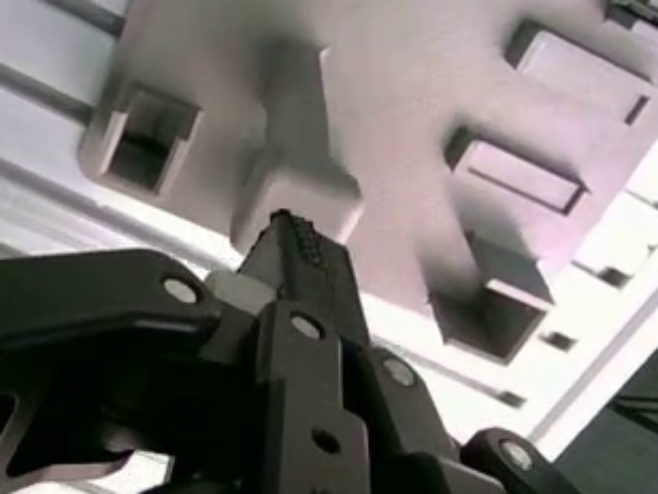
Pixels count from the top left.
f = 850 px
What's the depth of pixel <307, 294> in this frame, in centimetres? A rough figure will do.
14cm
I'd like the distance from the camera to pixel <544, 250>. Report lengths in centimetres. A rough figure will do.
39cm
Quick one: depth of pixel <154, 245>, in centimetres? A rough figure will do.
39cm
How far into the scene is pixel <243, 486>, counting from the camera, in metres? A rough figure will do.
0.09m
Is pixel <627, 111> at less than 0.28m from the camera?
Nope
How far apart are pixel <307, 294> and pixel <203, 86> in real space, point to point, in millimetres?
220mm
